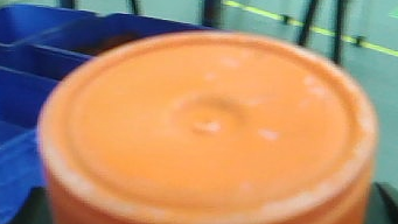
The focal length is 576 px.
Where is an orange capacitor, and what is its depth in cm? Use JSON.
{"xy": [208, 192], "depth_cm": 7.1}
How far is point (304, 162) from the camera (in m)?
0.07
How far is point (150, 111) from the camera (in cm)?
8.3
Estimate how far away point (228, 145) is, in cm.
7.8
